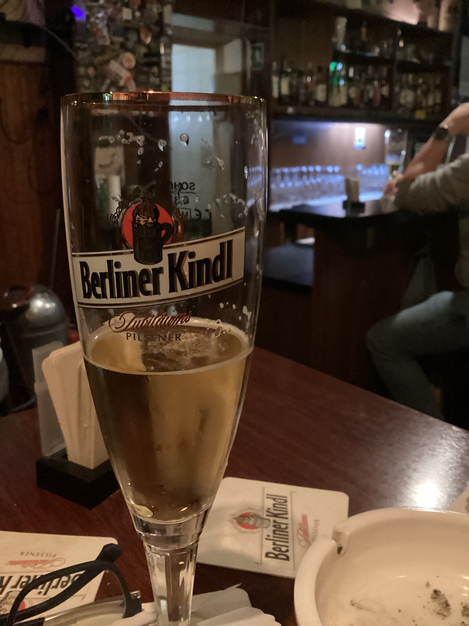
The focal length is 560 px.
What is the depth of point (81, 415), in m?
0.40
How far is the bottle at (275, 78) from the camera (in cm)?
391.0
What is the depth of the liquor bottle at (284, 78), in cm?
392.5
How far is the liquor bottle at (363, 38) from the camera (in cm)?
426.9
